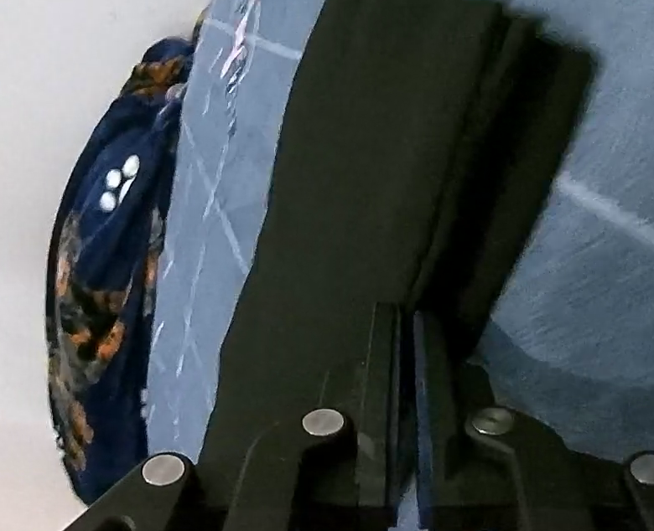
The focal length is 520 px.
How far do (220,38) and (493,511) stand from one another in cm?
48.0

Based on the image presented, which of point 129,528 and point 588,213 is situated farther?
point 588,213

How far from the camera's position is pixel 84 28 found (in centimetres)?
60.1

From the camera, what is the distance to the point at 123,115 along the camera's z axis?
0.639m

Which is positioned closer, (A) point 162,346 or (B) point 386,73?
(B) point 386,73

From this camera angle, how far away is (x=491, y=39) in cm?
11.7

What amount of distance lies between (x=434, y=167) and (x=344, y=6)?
99 millimetres

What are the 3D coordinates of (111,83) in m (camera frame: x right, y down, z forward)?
(-0.309, -0.240, 0.650)

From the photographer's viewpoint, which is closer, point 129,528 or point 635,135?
point 129,528

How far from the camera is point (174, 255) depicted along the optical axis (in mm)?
538

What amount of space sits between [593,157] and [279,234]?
0.468 ft

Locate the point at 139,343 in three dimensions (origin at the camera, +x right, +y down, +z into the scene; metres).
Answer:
(-0.245, 0.107, 0.641)

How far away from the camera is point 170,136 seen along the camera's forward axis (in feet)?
1.980

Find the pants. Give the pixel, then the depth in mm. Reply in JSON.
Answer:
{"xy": [409, 137], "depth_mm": 142}

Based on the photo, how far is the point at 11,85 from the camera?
600 millimetres

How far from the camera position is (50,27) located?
0.582 meters

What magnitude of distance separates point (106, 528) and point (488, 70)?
12.7 centimetres

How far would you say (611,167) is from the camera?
97 mm
